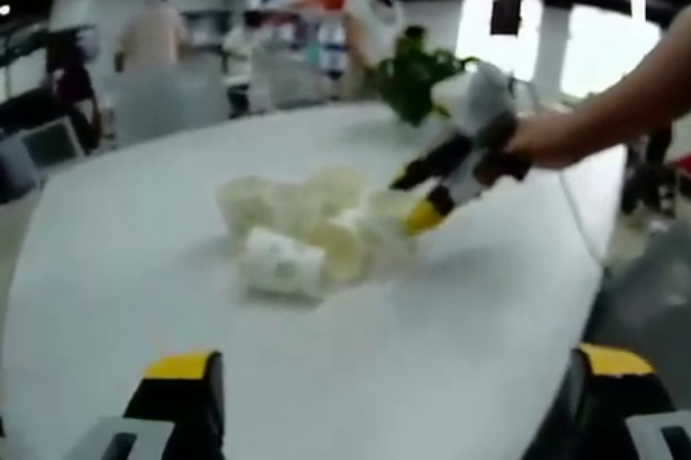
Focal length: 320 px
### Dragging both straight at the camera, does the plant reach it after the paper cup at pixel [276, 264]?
Yes

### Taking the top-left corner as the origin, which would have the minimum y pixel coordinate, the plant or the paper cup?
The plant

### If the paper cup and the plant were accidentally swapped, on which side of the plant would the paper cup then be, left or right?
Right

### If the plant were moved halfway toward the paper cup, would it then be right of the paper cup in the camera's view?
Yes

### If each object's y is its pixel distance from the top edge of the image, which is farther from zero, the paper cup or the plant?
The paper cup

